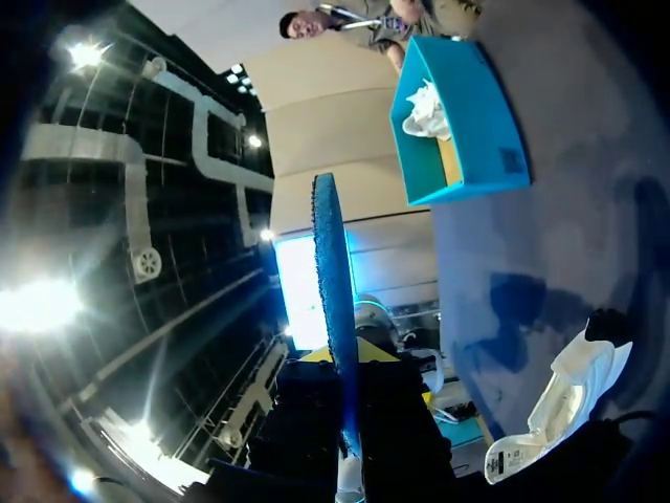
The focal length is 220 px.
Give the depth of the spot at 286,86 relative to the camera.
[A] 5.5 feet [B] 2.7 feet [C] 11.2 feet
A
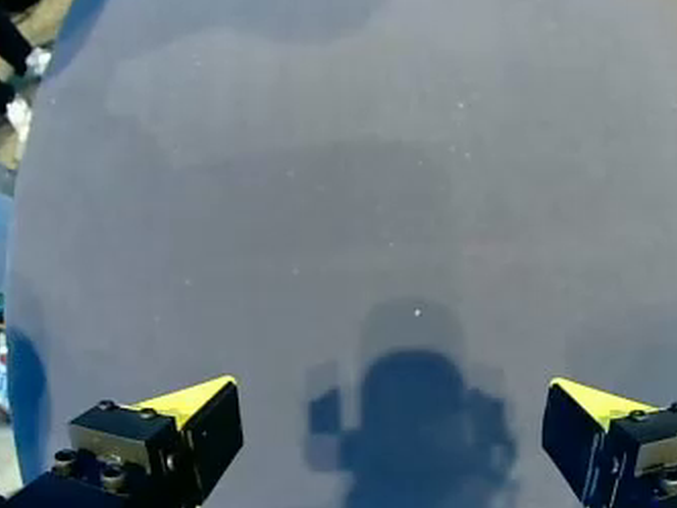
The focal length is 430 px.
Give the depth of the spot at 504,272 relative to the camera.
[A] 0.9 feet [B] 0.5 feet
A
